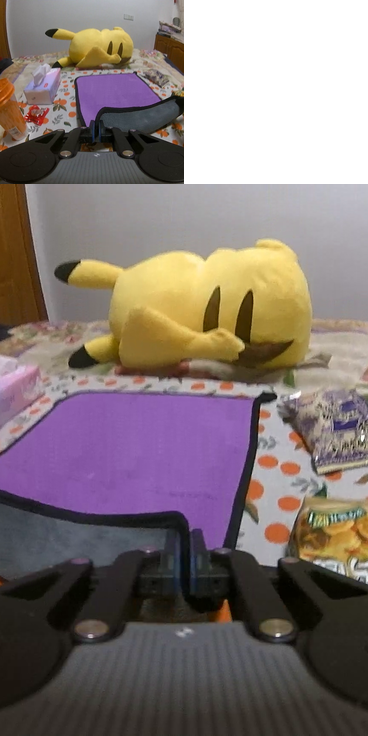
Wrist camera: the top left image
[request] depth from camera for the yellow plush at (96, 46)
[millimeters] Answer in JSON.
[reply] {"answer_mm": 450}
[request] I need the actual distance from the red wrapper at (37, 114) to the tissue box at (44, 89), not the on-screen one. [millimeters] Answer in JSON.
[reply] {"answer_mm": 74}
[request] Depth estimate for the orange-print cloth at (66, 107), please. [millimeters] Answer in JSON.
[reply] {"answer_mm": 296}
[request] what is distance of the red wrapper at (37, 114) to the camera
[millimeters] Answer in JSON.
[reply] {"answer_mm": 253}
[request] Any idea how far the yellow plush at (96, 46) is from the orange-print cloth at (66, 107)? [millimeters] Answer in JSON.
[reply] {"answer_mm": 308}
